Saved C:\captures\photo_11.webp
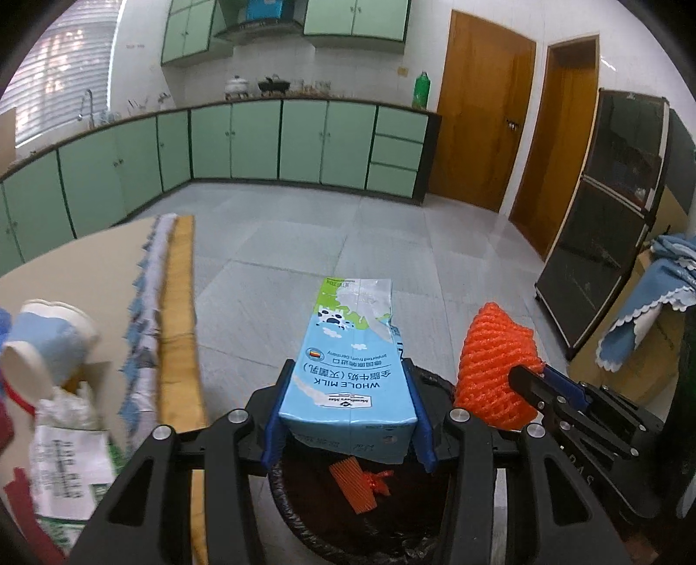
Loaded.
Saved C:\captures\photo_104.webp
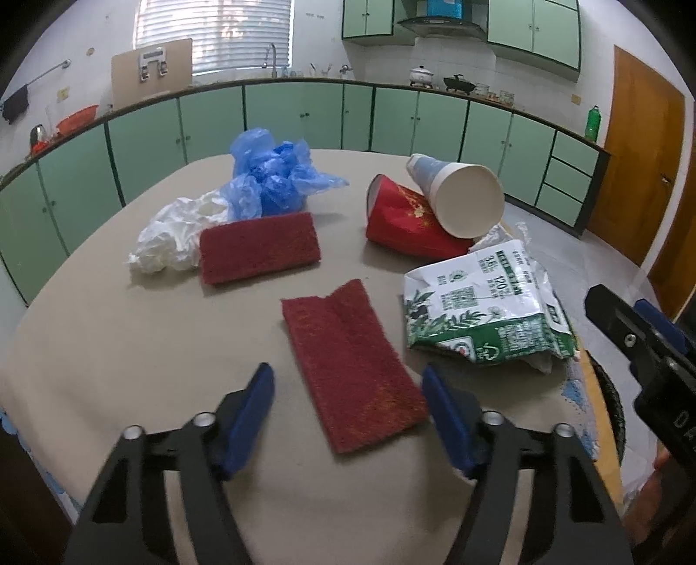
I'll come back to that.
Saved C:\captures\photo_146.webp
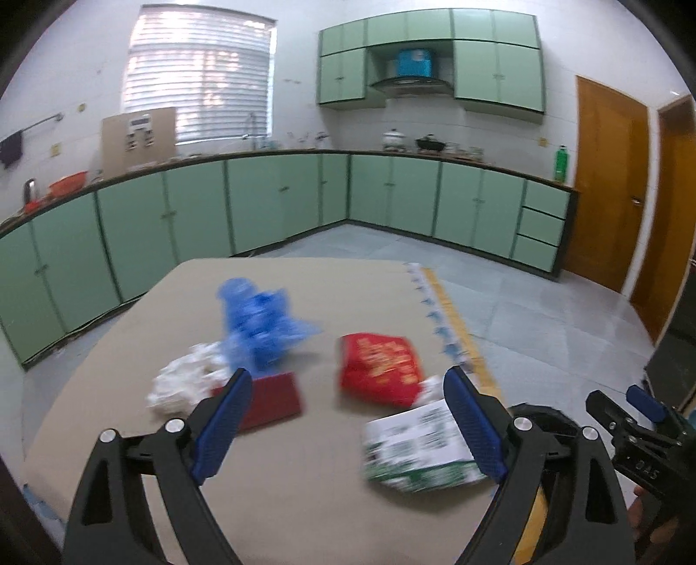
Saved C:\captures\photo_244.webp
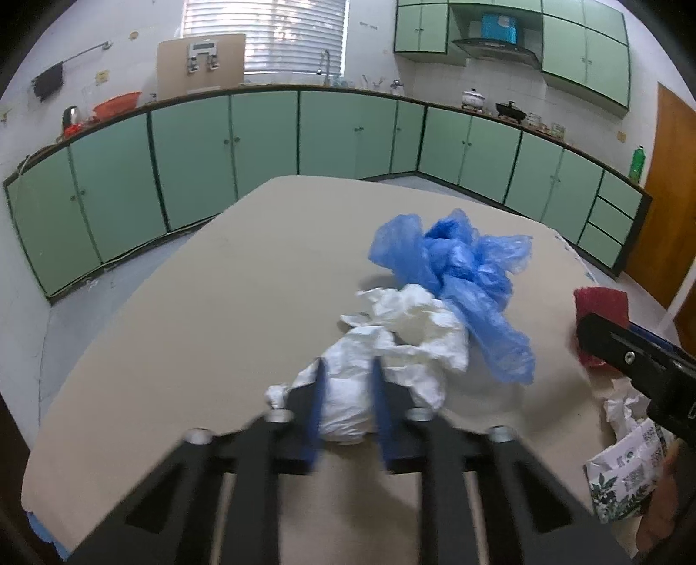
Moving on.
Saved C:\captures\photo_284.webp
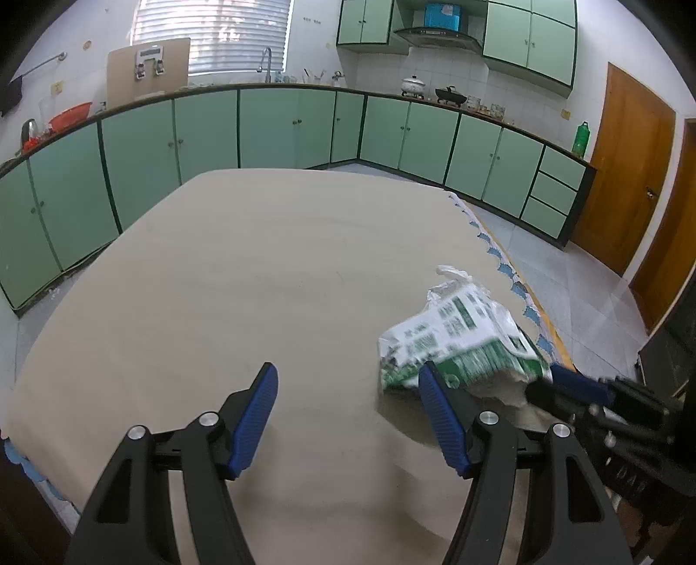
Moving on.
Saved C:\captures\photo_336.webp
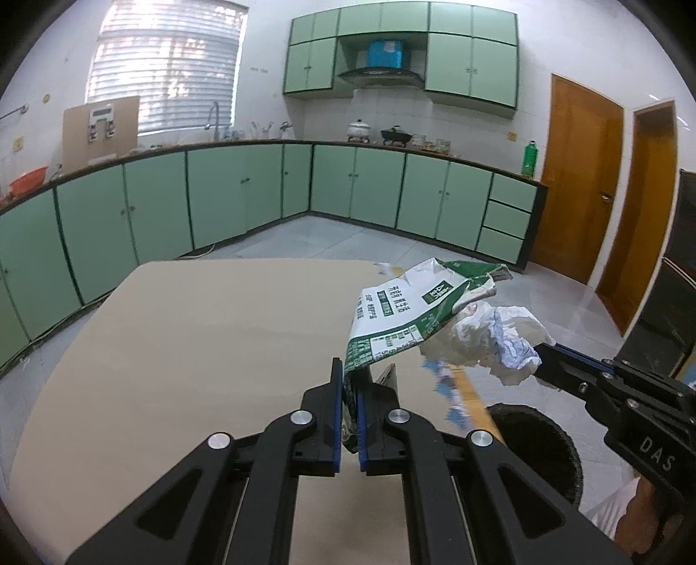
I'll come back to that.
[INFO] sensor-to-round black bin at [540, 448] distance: 420 mm.
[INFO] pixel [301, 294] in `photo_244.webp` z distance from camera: 202 mm.
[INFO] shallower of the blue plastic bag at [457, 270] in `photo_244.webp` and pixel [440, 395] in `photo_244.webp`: Pixel [440, 395] in `photo_244.webp`.
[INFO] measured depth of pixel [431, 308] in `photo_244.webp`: 138 mm.
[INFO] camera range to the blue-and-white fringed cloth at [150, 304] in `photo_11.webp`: 193 mm.
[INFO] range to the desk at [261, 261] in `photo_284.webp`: 245 mm.
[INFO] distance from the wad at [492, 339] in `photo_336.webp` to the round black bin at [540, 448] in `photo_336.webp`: 590 mm.
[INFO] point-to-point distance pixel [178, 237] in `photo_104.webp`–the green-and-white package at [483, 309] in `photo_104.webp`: 195 mm.
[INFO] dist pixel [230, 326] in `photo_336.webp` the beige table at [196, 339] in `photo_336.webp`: 50 mm.
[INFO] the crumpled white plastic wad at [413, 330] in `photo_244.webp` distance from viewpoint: 142 mm.
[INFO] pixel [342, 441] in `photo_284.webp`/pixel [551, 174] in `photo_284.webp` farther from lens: Pixel [551, 174] in `photo_284.webp`.
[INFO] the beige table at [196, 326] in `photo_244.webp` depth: 169 mm.
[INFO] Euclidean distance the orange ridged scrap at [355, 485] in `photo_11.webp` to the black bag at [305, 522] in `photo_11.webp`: 255 mm.
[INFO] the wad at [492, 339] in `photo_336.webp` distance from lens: 110 mm.
